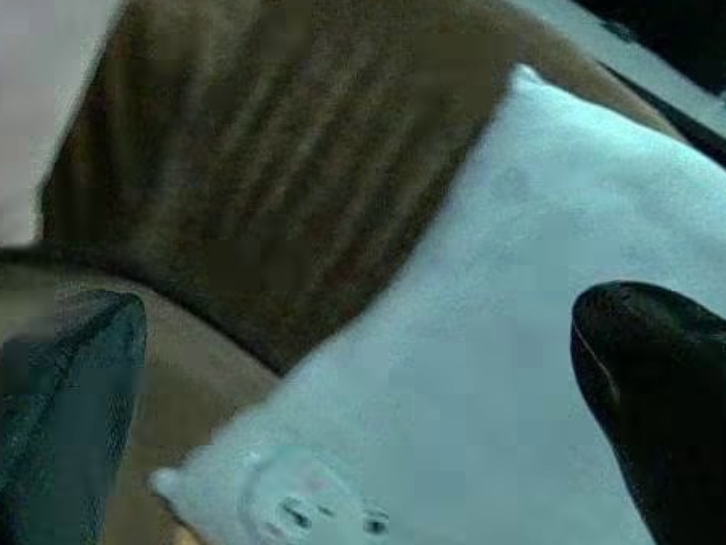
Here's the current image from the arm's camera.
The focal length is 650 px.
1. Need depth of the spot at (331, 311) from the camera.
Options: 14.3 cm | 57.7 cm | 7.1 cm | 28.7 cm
57.7 cm
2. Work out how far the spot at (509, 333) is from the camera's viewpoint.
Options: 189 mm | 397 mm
397 mm
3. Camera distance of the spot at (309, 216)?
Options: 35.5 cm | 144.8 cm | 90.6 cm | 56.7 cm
56.7 cm
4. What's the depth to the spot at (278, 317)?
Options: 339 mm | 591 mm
591 mm
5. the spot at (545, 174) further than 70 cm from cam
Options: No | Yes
No
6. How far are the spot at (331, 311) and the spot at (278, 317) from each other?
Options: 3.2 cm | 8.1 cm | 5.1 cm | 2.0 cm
5.1 cm
